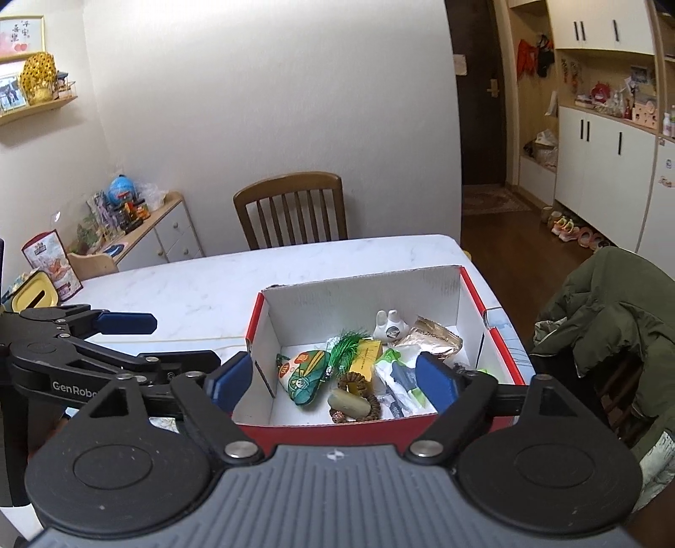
For this image, is the camera closer to point <519, 173> or not, when compared with point <101, 100>?
1. Yes
2. No
2.
For this image, is the camera closer to point <114, 271> or not, when compared with point <491, 53>?
1. Yes
2. No
1.
For this image, is the camera closer to point <302, 355> or not, when compared with point <569, 112>?
1. No
2. Yes
2.
Are the camera and point <271, 335> separated by more than 20 centimeters?
1. No
2. Yes
2.
So how far is point <114, 271> from point <491, 53>?
1. 323.0 centimeters
2. 177.9 centimeters
3. 54.0 centimeters
4. 98.0 centimeters
1.
how far point <519, 173> from point <271, 335>
1. 139.5 centimeters
2. 94.2 centimeters
3. 306.0 centimeters
4. 206.6 centimeters
3.
